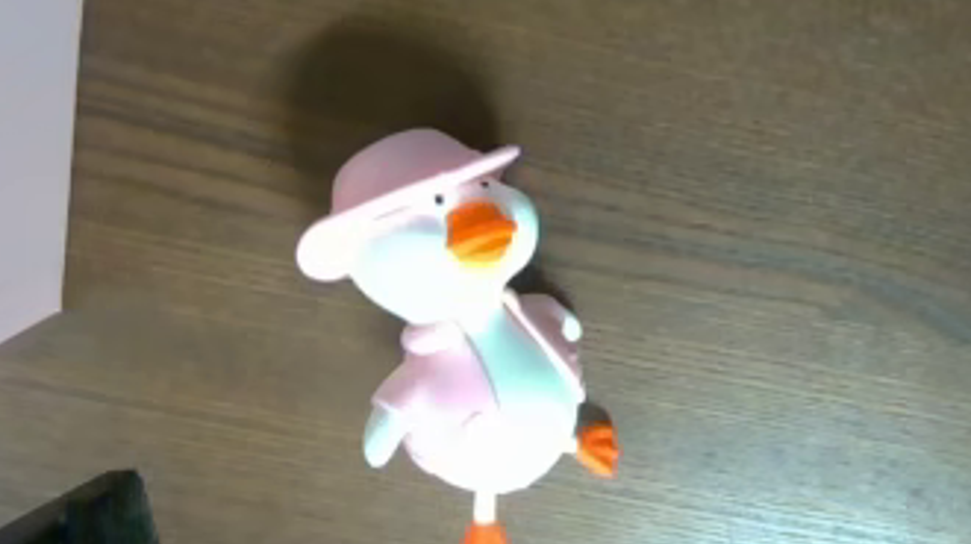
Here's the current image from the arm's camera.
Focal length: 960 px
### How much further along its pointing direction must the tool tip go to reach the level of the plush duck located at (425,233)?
Close to 147 millimeters.

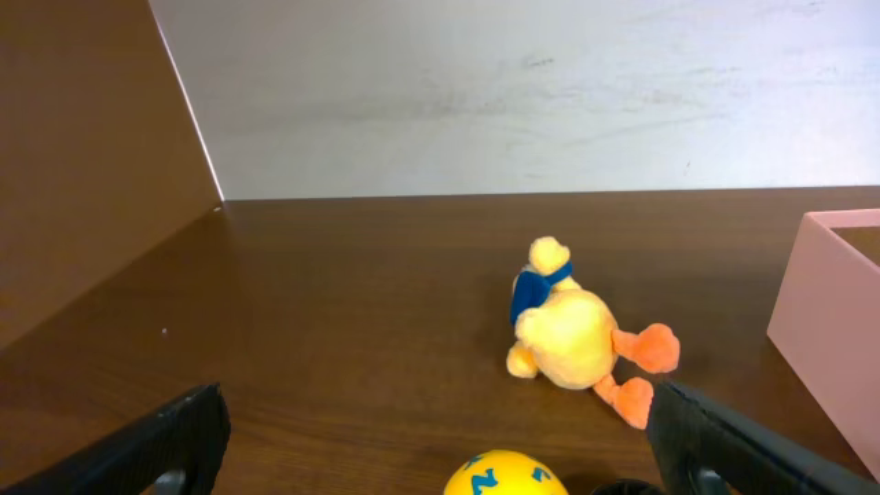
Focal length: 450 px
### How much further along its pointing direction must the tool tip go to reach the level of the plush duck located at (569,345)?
Close to 162 millimeters.

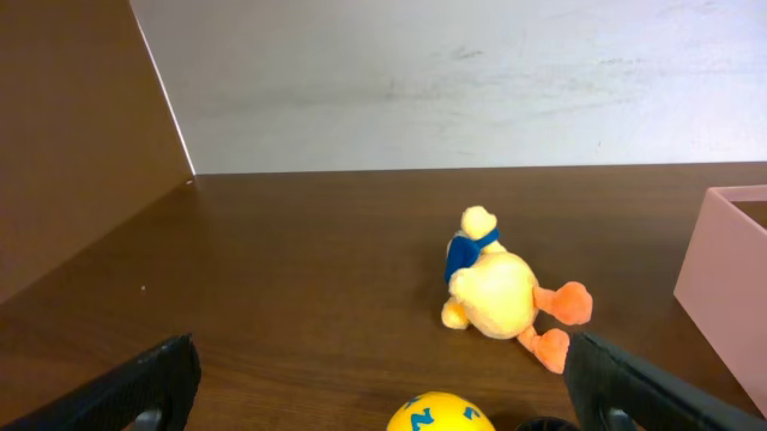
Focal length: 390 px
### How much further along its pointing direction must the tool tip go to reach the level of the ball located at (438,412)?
Close to 64 millimeters.

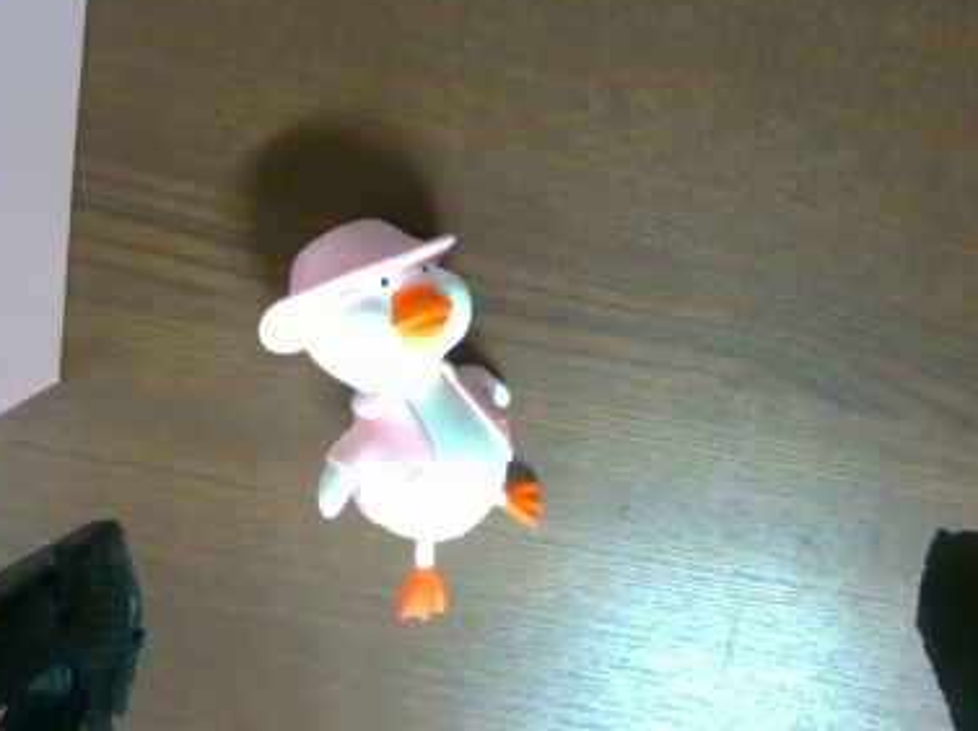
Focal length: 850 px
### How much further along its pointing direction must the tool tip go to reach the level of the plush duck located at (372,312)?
Close to 148 millimeters.

